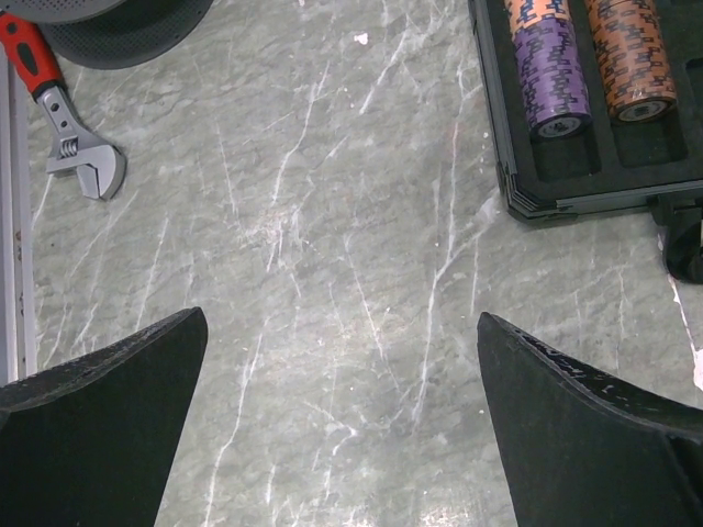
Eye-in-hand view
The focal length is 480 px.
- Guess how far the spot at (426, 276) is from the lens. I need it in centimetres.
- 35.8 cm.
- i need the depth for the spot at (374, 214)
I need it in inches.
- 14.7 in.
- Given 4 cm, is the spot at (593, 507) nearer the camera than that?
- Nope.
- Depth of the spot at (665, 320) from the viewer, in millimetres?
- 324 mm.
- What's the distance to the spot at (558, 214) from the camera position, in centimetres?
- 31.7 cm.
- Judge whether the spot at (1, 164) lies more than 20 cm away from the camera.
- Yep.
